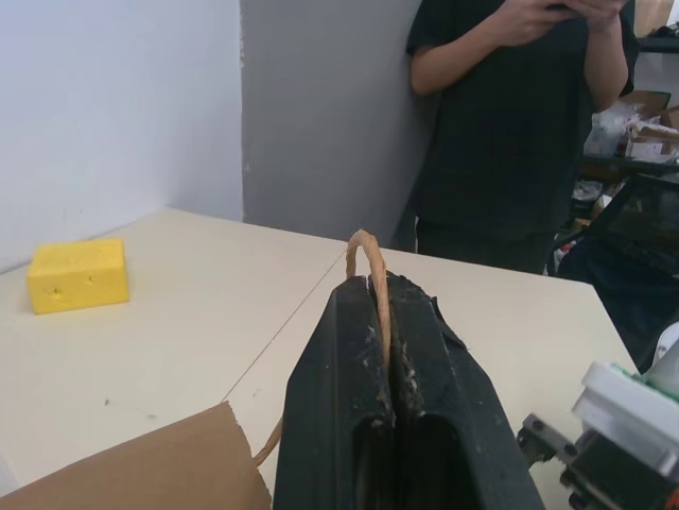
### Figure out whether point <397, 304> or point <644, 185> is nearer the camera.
Point <397, 304>.

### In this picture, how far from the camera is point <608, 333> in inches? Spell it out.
Twenty-two inches.

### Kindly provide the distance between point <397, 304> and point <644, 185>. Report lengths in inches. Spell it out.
Fifty-two inches.

